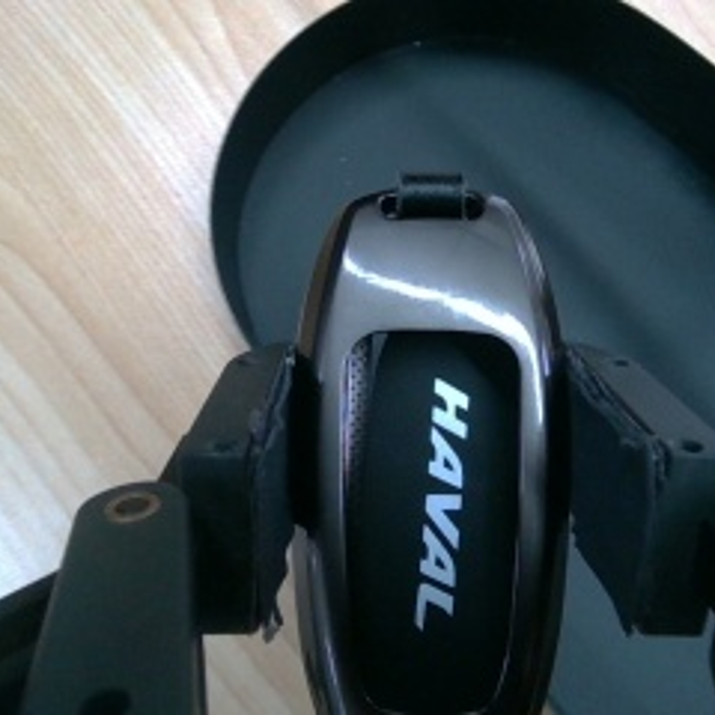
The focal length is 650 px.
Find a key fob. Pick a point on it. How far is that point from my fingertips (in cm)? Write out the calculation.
Where the fingertips would meet: at (422, 394), depth ≈ 11.2 cm
Key fob: at (430, 549), depth ≈ 8.4 cm
Ahead = object depth - fingertip depth = 8.4 - 11.2 = -2.8 cm
Right of the fingertips ≈ -0.1 cm
Down from the fingertips ≈ 1.9 cm
Straight-line distance = √(ahead² + right² + down²) = √((-2.8)² + (-0.1)² + 1.9²) = 3.4 cm
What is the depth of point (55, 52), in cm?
23.0
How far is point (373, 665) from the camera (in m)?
0.085
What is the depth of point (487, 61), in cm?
22.1
